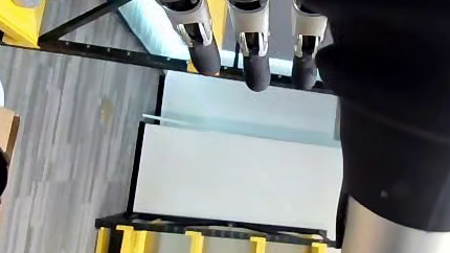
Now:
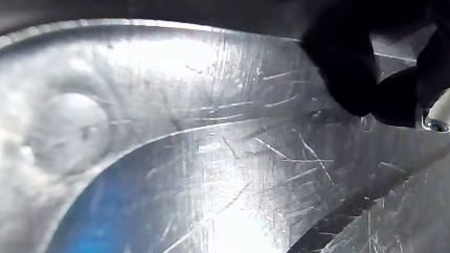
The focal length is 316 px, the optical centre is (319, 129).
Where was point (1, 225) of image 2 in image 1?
out of view
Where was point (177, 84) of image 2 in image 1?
out of view
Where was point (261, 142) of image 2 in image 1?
out of view
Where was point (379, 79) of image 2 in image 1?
out of view
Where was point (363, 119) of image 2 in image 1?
out of view
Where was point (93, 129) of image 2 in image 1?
out of view
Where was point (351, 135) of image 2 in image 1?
out of view
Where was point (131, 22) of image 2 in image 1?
out of view
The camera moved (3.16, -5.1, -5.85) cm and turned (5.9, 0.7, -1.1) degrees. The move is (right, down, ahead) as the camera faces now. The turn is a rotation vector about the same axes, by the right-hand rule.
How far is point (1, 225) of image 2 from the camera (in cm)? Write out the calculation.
In image 1: out of view, so can't triangulate
Estimated depth ~ 5.0 cm
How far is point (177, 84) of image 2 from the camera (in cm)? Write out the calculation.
In image 1: out of view, so can't triangulate
Estimated depth ~ 7.2 cm
